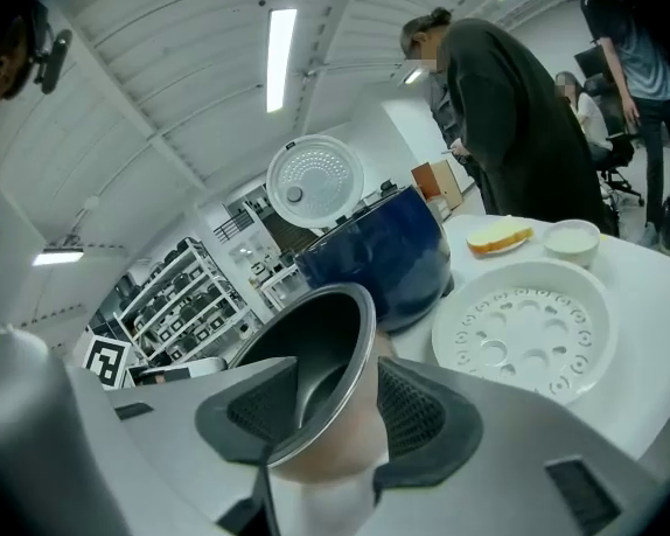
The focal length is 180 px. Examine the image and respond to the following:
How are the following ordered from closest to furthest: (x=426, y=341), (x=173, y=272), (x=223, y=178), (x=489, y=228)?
(x=426, y=341), (x=489, y=228), (x=173, y=272), (x=223, y=178)

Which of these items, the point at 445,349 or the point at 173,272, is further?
the point at 173,272

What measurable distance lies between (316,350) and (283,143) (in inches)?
144.89

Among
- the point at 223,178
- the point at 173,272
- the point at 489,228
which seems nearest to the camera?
the point at 489,228

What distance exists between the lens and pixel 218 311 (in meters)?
2.41

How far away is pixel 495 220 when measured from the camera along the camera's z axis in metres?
0.40

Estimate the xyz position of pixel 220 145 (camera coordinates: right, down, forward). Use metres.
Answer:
(-1.686, -1.806, 2.018)

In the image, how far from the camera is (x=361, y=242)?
0.755 feet

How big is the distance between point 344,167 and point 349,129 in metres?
3.96

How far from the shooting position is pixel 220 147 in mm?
2059

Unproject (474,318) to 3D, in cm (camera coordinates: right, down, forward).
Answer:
(20.5, 7.4, 21.5)

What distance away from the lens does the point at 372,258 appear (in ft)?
0.77

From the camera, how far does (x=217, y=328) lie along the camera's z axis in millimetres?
2373

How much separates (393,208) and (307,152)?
0.36 m

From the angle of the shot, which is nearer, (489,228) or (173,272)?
(489,228)

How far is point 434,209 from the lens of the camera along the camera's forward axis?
8.504ft

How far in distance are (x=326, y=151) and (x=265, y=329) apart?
0.47 m

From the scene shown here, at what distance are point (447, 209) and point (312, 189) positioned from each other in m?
3.06

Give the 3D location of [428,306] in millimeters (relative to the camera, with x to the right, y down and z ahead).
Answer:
(153, 63, 264)

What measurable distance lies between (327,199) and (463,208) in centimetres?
317.5

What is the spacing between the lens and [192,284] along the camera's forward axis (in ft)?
7.24

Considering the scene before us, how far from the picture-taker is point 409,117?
8.412ft

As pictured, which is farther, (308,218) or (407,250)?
(308,218)
